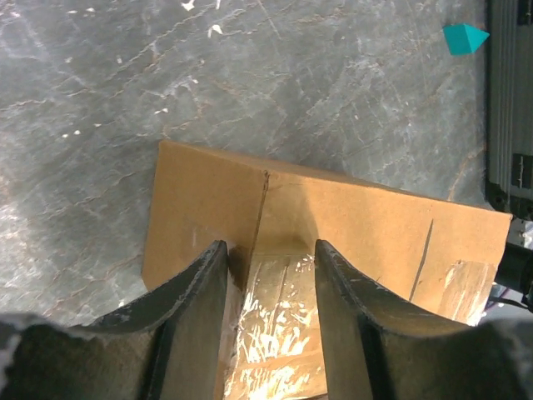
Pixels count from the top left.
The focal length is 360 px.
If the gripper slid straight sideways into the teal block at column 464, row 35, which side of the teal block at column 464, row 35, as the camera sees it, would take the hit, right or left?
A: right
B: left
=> B
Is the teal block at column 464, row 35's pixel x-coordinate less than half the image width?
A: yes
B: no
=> B
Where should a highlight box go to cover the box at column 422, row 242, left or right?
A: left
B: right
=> B
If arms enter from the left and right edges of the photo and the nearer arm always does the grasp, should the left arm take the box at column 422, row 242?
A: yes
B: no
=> B
